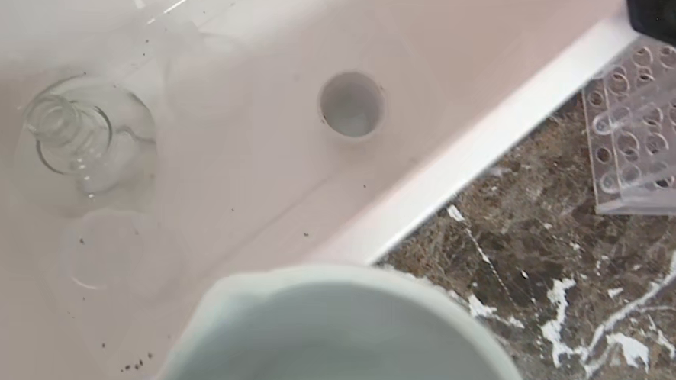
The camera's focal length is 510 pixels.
Edge to edge, the small white cup spans 1.8 in.
The small white cup has a depth from the camera of 14.1 in.
